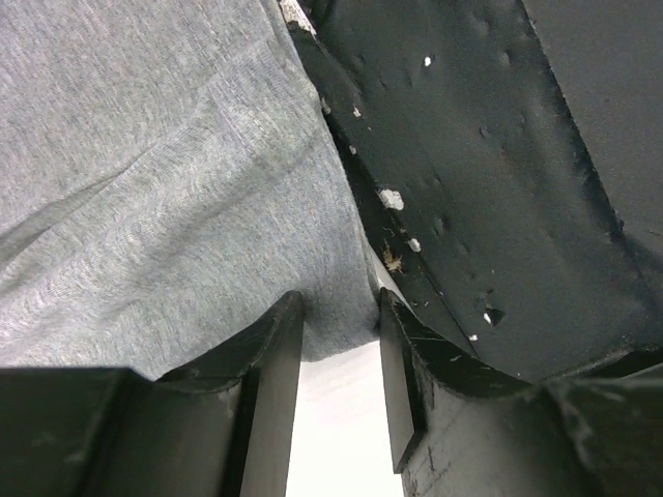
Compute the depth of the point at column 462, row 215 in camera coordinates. 13.4 cm.
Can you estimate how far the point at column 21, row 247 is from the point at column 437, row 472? 15.8 cm.
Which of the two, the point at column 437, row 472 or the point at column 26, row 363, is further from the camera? The point at column 26, row 363.
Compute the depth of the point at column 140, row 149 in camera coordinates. 13.0 cm.
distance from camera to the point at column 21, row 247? 14.5 cm.
